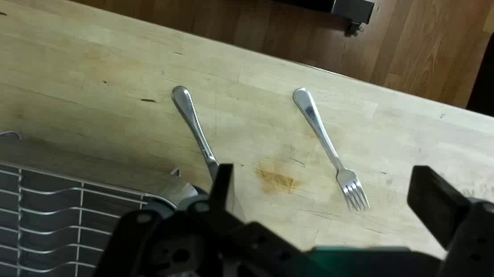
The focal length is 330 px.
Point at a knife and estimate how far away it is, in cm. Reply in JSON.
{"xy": [196, 126], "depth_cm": 47.2}
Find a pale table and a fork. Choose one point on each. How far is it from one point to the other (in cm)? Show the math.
Pale table: at (119, 116), depth ≈ 48.2 cm
Fork: at (329, 149), depth ≈ 46.8 cm
Gap in the image plane ≈ 31.0 cm
Depth gap = 48.2 - 46.8 = 1.4 cm
Distance = sqrt(gap in the image plane^2 + depth gap^2) = sqrt(31.0^2 + 1.4^2) = 31.0 cm
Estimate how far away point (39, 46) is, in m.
0.465
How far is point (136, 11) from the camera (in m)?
1.298
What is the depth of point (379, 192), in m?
0.479
